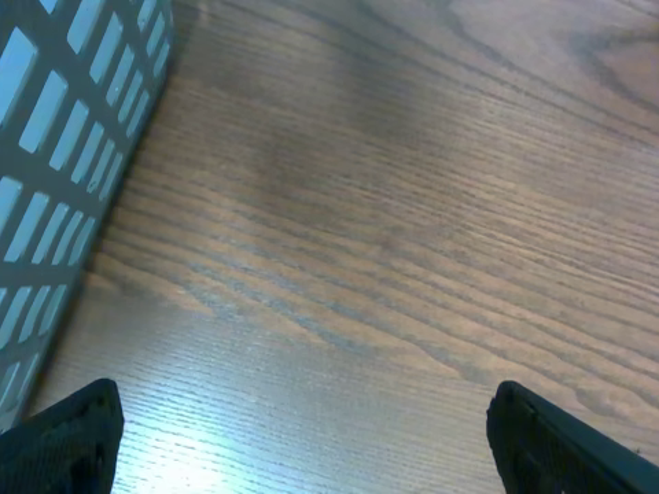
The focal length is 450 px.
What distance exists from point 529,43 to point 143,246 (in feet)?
0.984

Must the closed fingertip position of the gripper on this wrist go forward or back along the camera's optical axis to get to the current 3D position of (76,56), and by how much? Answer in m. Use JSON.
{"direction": "forward", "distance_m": 0.060}

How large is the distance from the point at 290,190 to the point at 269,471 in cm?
17.4

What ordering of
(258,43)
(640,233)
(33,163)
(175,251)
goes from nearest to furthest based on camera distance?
(33,163) → (175,251) → (258,43) → (640,233)

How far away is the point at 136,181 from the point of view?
27.4 centimetres

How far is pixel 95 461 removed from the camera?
0.084 m

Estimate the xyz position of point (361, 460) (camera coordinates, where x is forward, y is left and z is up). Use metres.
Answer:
(0.276, -0.020, -0.132)

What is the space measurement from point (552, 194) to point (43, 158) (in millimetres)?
302

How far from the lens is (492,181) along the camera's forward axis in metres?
0.308

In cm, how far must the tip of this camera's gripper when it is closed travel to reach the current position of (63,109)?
14.3

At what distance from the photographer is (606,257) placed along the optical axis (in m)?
0.314

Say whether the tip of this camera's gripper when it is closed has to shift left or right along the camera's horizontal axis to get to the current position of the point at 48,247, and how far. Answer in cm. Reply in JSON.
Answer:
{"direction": "left", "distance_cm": 12.4}

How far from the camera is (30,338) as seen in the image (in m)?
0.223

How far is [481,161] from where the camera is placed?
1.013ft

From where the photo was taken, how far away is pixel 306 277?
0.283 m

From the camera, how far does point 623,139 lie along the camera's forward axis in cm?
32.6

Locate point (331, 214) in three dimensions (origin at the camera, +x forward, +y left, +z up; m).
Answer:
(0.289, -0.001, 0.021)

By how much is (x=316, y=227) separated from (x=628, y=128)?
0.236 metres

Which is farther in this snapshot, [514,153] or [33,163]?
[514,153]

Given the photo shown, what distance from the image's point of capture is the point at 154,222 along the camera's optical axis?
10.73 inches

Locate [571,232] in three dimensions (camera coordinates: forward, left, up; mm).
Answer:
(313, -164, 10)

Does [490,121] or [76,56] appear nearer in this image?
[76,56]

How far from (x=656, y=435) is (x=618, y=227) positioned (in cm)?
14.0

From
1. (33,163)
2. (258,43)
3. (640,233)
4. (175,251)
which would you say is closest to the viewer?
(33,163)

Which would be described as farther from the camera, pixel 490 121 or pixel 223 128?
pixel 490 121

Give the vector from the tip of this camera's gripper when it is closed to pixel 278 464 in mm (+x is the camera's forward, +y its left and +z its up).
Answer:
(173, 25, -98)

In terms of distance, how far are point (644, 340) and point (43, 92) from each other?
0.370 meters
